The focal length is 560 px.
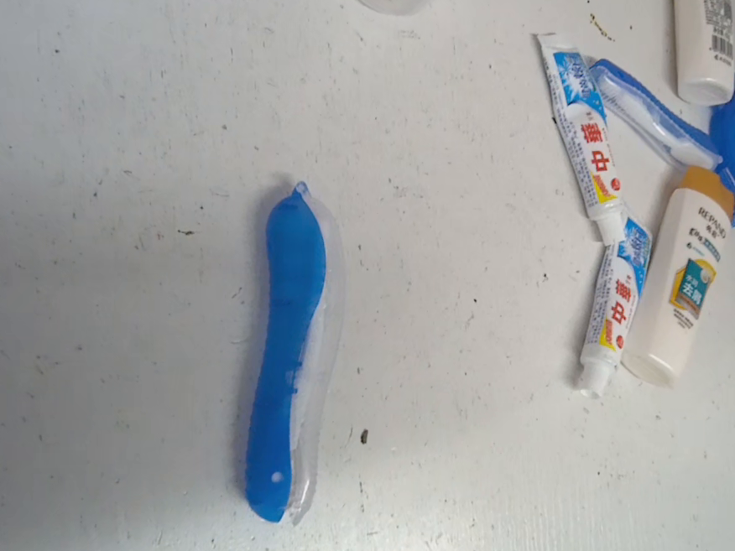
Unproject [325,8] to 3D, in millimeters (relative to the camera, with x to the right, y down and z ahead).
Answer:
(-15, -102, 237)

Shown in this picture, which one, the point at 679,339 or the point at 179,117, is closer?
the point at 179,117

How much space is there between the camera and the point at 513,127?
0.898 ft

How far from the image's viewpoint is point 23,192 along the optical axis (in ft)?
0.605

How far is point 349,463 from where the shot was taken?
0.709 feet

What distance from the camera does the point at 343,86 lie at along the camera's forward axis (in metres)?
0.236

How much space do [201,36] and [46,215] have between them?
3.14 inches

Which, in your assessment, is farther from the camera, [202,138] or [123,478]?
[202,138]

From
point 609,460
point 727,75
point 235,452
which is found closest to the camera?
point 235,452

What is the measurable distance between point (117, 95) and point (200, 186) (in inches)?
1.45

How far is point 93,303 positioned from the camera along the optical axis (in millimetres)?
188

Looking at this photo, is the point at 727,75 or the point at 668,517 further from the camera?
the point at 727,75

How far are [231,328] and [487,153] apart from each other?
0.140 meters

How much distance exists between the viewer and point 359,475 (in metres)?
0.217

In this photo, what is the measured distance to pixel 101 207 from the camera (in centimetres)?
19.3

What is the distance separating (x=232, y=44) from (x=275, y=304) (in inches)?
3.67

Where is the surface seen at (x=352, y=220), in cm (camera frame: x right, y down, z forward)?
(-0.4, -2.0, 23.0)

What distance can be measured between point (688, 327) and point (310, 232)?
0.202 meters

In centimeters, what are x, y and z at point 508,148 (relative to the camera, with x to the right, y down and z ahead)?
(7.1, -5.8, 27.1)

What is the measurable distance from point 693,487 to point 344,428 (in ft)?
0.701

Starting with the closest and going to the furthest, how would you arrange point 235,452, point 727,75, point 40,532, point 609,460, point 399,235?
point 40,532, point 235,452, point 399,235, point 609,460, point 727,75

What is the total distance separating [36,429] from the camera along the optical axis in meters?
0.177

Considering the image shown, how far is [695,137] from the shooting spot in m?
0.312
